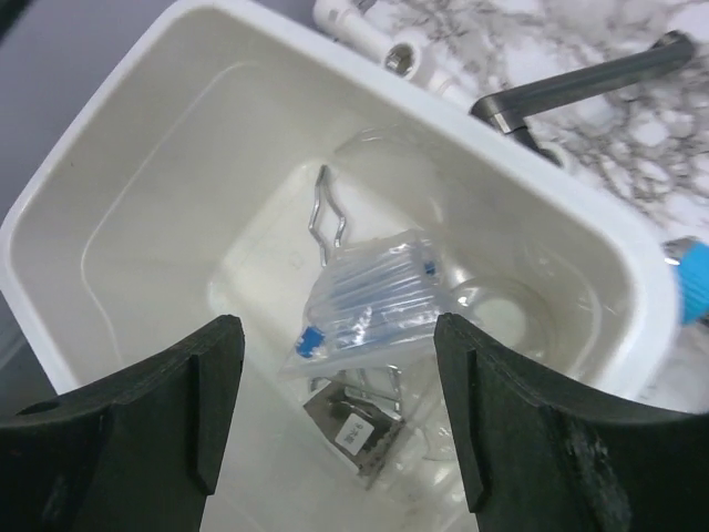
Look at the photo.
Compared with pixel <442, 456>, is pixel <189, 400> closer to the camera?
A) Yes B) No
A) Yes
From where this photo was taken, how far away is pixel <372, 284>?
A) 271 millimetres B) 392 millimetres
A) 271 millimetres
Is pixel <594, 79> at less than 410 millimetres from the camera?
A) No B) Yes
B) Yes
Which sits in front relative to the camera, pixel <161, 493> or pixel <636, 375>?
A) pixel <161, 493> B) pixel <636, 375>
A) pixel <161, 493>
